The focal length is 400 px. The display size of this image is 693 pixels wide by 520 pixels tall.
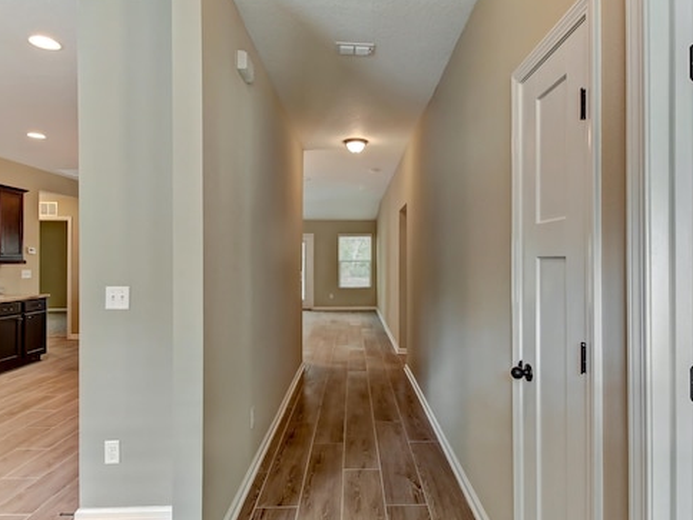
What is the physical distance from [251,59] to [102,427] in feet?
7.38

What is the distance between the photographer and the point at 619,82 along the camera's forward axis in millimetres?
992

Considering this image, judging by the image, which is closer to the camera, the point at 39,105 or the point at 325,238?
the point at 39,105

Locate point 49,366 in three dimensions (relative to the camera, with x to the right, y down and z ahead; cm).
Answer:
(-384, 138, 537)

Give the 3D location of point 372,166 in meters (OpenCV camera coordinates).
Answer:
(0.39, -1.33, 5.77)

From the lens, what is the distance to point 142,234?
209 centimetres

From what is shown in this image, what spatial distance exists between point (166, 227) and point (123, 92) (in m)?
0.71

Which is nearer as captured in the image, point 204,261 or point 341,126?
point 204,261

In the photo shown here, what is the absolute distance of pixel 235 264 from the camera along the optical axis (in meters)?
2.20

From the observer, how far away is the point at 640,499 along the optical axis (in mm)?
906

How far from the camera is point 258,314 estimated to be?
275 cm

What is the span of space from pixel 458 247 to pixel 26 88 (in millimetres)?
3613

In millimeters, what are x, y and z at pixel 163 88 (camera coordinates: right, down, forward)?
(-916, -865, 2077)

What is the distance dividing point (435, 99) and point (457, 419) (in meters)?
2.33

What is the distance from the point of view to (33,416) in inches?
141

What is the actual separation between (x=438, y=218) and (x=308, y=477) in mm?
1958

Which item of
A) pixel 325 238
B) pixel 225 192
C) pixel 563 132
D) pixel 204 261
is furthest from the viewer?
pixel 325 238

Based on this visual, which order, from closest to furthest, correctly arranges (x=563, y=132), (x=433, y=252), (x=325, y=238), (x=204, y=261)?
(x=563, y=132) < (x=204, y=261) < (x=433, y=252) < (x=325, y=238)

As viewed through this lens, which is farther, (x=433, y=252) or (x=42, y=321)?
(x=42, y=321)

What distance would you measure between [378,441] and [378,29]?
275 centimetres

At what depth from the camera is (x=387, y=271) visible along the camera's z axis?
8045 mm

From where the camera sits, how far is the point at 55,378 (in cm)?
475

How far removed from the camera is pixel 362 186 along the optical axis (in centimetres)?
721
